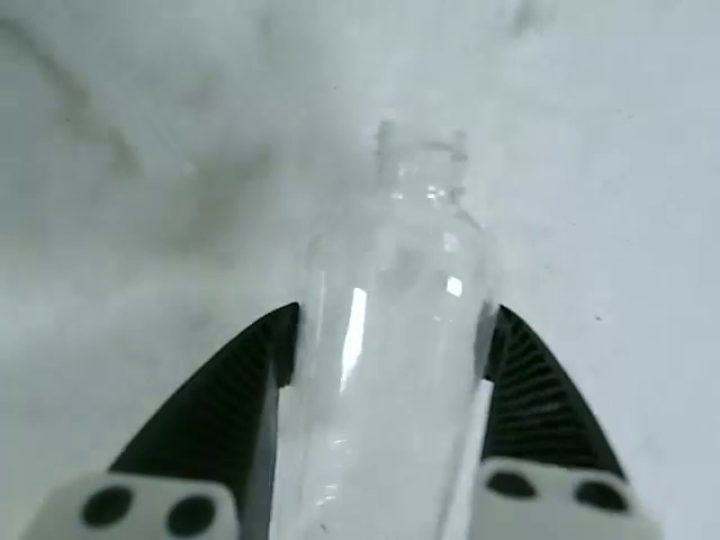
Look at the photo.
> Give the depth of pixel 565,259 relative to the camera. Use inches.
About 7.2 in from the camera.
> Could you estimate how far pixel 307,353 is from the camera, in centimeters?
Pixel 307,353 sits about 14.8 cm away.
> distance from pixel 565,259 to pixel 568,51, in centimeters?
They're about 7.0 cm apart.
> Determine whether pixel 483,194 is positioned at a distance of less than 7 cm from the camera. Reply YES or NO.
NO
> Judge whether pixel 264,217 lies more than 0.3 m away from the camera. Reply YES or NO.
NO
